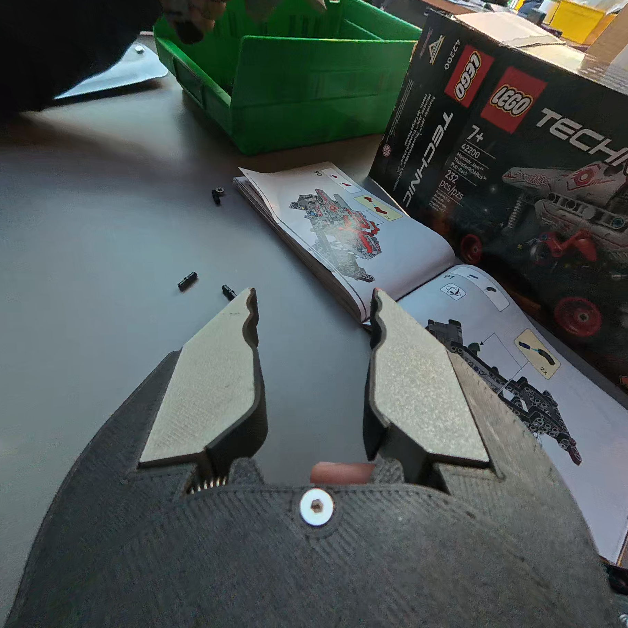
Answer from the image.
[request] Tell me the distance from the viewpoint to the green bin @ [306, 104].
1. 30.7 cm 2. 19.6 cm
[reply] 1. 30.7 cm
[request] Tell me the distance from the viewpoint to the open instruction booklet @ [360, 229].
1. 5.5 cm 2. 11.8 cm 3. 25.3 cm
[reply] 3. 25.3 cm
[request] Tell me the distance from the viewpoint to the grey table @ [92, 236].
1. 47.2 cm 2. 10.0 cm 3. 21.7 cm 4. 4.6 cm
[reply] 3. 21.7 cm
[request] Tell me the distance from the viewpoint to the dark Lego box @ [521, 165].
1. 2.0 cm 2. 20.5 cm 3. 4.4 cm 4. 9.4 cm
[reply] 2. 20.5 cm
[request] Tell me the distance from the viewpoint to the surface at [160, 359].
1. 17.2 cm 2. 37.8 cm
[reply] 1. 17.2 cm
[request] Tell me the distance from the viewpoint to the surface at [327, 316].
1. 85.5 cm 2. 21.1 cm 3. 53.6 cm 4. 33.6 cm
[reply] 2. 21.1 cm
